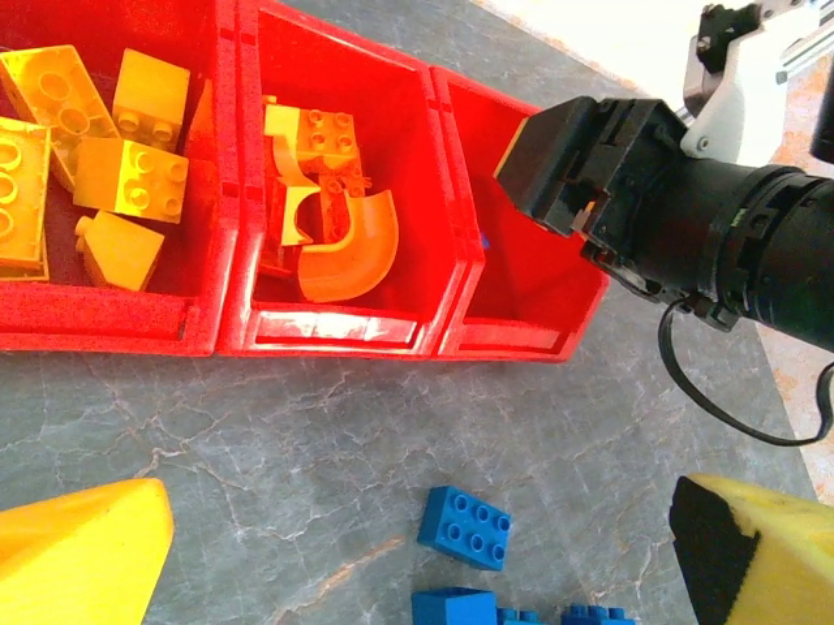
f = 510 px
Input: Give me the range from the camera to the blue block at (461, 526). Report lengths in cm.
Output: 28 centimeters or so.
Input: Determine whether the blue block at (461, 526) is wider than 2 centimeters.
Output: yes
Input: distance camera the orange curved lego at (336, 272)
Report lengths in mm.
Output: 284 millimeters.
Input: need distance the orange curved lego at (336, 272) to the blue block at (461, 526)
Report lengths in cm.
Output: My estimate is 16 centimeters.
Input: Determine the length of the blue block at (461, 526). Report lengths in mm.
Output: I'd put the blue block at (461, 526) at 53 millimeters.
